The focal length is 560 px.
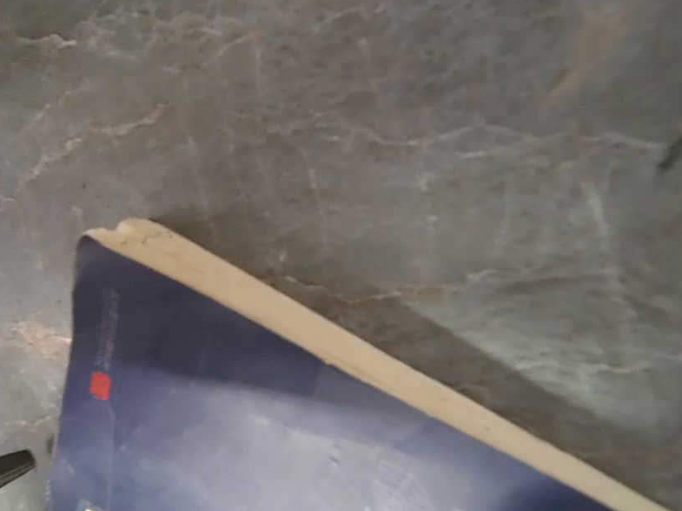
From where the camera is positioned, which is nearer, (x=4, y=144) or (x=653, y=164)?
(x=653, y=164)

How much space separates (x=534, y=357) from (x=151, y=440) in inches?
3.51

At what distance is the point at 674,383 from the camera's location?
4.08 inches

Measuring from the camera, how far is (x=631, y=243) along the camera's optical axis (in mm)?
103

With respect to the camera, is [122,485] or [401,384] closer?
[401,384]

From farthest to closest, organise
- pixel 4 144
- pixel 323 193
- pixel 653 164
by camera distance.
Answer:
pixel 4 144 > pixel 323 193 > pixel 653 164

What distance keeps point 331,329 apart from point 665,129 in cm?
6.6

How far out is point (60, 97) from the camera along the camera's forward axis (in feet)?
0.477

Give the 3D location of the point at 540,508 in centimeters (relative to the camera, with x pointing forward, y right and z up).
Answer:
(10.8, 3.5, -4.4)

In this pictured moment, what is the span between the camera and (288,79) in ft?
0.395

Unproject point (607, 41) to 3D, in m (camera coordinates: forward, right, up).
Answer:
(0.100, 0.040, 0.031)

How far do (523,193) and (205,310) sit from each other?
6.7cm

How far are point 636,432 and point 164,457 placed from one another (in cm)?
10.0

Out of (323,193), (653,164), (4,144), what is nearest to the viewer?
(653,164)

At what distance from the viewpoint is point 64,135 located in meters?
0.147

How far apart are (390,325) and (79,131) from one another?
0.096 meters

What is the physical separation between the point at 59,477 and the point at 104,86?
10.3 centimetres

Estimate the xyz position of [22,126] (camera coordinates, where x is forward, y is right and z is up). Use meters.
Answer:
(0.153, -0.094, 0.036)

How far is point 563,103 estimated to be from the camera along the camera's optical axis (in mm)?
104

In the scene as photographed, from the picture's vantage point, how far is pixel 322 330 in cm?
12.3

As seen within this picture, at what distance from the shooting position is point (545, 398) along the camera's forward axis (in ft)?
0.365

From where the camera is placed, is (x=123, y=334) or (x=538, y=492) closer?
(x=538, y=492)

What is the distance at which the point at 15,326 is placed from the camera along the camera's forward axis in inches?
6.62
